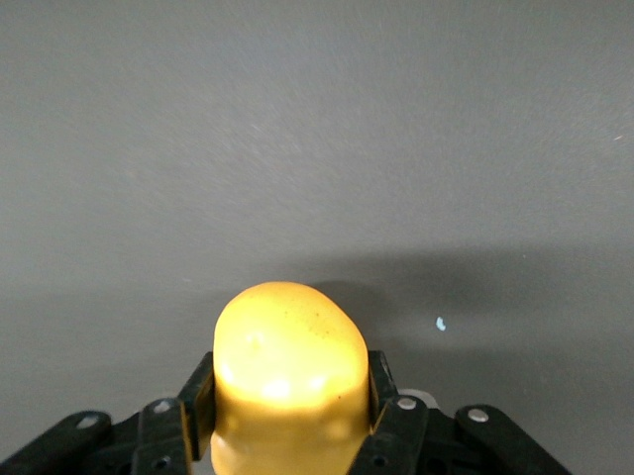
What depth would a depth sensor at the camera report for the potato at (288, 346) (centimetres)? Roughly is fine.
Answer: 14
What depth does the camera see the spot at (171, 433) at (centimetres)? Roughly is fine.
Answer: 10
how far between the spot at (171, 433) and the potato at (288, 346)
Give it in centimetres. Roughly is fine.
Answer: 5
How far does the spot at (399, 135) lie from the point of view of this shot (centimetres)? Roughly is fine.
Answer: 19
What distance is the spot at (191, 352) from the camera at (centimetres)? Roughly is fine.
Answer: 20
